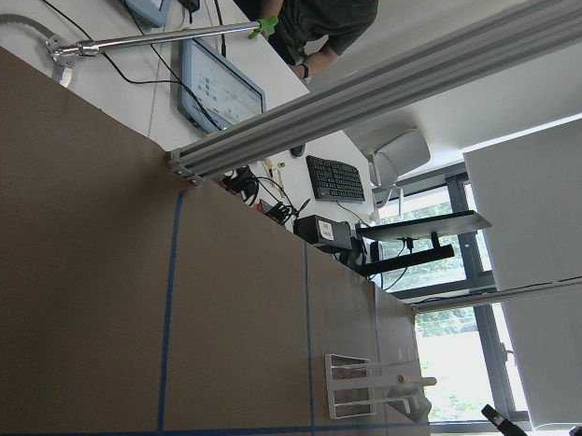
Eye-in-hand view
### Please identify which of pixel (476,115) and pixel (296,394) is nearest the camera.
pixel (296,394)

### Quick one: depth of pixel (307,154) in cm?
140.5

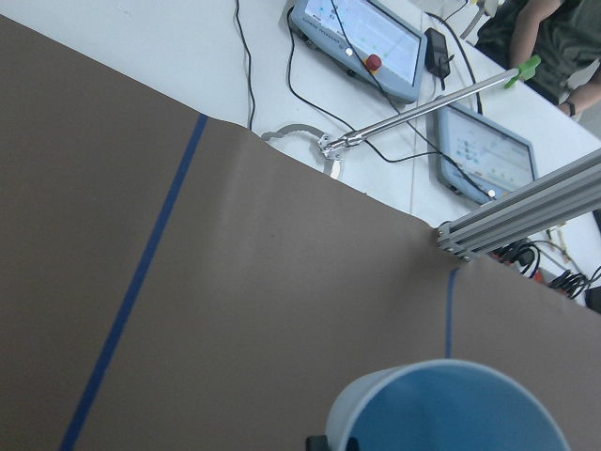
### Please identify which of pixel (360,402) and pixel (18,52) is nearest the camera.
pixel (360,402)

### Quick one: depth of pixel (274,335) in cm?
45.4

